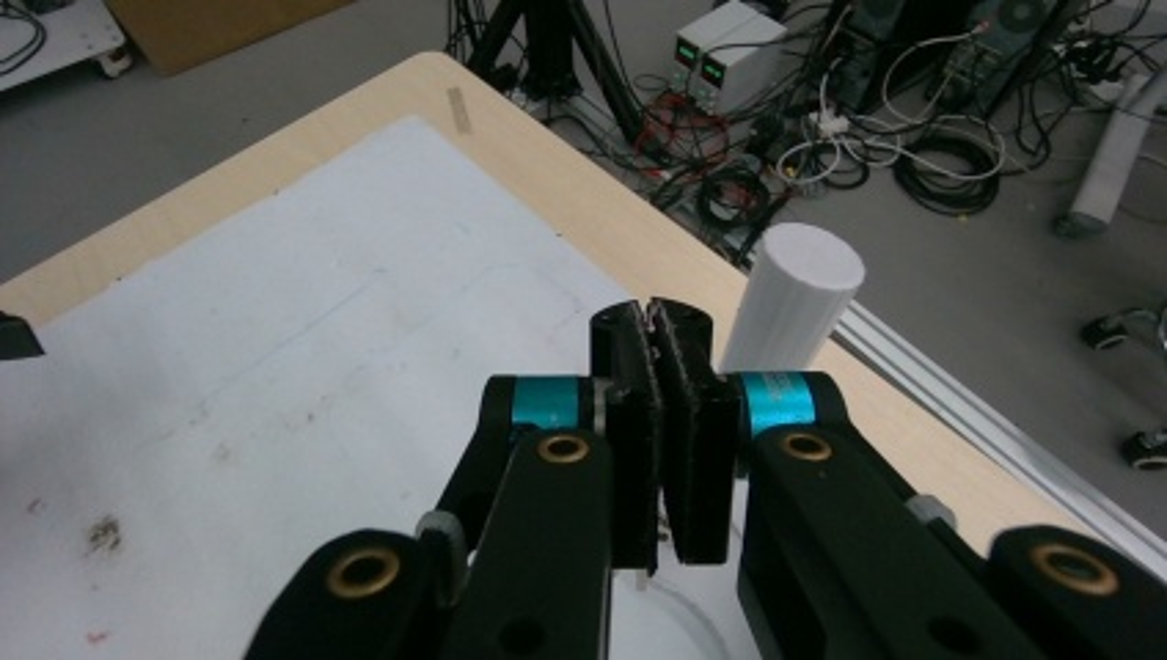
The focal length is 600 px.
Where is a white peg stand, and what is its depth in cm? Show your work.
Location: (807, 270)
Opposite edges: (747, 292), (836, 321)
Size in the image = √((836 - 747)² + (321 - 292)²) = 94 px
Physical size ≈ 1.8 cm
Distance from the camera = focal length · physical size / size in the image = 600 · 1.8 / 94 = 11.5 cm
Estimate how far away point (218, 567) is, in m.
0.335
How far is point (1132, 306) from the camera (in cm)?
105.8
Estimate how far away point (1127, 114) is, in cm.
131.7
